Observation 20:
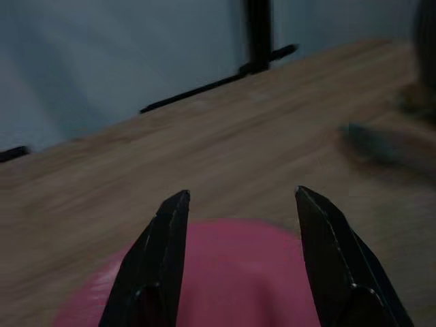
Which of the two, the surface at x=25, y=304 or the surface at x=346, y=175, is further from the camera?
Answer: The surface at x=346, y=175.
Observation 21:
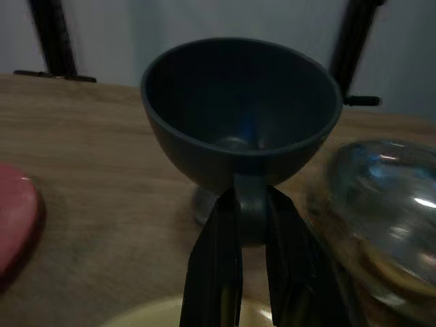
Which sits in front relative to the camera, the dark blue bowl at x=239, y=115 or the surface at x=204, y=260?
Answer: The surface at x=204, y=260.
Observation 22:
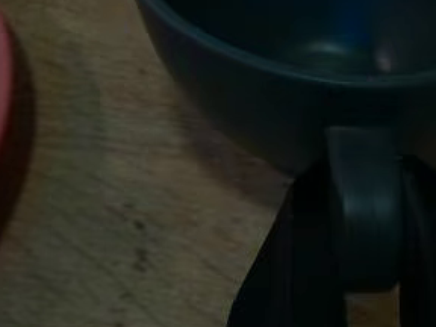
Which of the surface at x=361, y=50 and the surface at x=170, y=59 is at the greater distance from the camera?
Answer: The surface at x=361, y=50.
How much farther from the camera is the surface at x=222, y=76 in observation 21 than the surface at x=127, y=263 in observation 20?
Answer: 92 mm.
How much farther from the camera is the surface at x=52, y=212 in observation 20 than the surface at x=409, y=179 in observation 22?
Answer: 211 mm.
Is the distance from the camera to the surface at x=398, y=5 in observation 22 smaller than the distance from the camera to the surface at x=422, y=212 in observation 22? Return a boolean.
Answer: False
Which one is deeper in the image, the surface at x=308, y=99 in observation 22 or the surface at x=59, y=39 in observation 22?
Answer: The surface at x=59, y=39 in observation 22.
